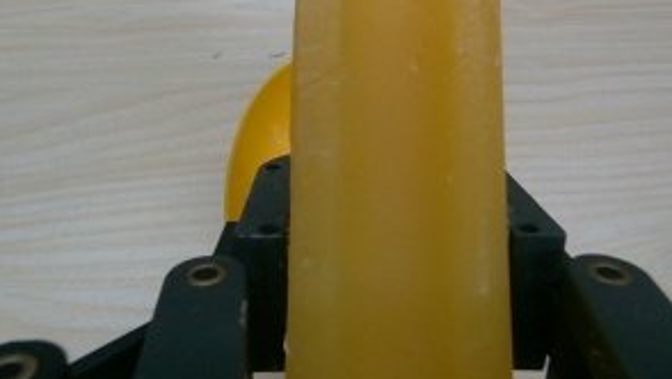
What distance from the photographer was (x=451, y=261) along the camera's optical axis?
67 millimetres

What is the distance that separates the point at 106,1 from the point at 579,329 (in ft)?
0.955

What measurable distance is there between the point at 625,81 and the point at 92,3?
0.307 m

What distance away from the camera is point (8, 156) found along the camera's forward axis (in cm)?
23.3

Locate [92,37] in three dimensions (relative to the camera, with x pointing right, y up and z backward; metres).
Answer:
(-0.132, 0.082, -0.263)

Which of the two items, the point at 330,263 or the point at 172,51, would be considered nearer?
the point at 330,263

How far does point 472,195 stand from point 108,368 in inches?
2.11

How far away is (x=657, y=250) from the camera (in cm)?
24.3

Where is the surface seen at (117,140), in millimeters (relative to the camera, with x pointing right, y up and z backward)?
(-107, 24, -241)

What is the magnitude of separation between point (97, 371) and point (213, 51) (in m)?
0.227

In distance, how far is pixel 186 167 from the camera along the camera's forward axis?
239mm

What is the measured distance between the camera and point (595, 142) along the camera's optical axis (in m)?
0.264

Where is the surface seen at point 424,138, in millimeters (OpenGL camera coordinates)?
(12, 7, -67)

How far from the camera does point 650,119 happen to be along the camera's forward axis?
273mm

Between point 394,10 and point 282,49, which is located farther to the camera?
point 282,49

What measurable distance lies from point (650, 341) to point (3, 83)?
289 mm

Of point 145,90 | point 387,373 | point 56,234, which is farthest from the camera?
point 145,90

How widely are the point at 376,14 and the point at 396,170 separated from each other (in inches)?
0.85

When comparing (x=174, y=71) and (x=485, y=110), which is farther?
(x=174, y=71)

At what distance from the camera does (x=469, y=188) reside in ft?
0.221

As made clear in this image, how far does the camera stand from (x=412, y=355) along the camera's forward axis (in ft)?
0.217

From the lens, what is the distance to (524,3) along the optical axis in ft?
0.979

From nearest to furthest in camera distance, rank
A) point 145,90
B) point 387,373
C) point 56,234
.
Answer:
point 387,373
point 56,234
point 145,90
